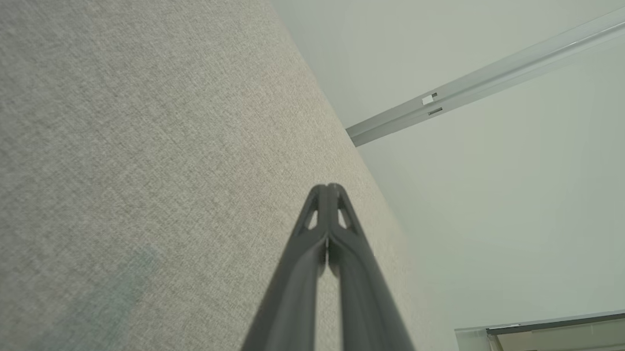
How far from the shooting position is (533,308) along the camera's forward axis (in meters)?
1.014

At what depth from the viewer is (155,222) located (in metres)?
0.142

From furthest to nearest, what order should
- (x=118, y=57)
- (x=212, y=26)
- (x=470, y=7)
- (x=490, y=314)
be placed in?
(x=490, y=314)
(x=470, y=7)
(x=212, y=26)
(x=118, y=57)

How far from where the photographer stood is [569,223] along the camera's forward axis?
2.535ft

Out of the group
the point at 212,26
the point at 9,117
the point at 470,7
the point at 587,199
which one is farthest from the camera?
the point at 587,199

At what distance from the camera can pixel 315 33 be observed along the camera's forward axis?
0.645 metres

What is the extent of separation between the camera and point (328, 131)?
0.355 metres

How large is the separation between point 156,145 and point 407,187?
0.783 metres

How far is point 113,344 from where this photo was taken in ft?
0.376

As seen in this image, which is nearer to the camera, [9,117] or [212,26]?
[9,117]

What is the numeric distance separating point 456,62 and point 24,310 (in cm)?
73.0

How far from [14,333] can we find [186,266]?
0.068 metres

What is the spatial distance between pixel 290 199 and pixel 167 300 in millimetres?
122

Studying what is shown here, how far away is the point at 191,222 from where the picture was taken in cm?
15.7

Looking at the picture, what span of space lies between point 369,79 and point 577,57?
0.431 m

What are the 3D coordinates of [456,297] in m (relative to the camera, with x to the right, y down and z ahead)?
(0.562, 0.474, 1.071)

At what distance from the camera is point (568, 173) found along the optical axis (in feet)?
2.266

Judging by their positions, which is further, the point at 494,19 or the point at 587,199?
the point at 587,199

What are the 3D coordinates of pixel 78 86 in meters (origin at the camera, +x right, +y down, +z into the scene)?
(-0.110, -0.042, 0.131)

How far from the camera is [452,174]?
777mm

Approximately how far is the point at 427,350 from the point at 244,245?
368 mm

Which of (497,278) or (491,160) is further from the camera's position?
(497,278)

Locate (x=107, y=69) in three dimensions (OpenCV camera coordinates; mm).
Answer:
(-106, -55, 144)
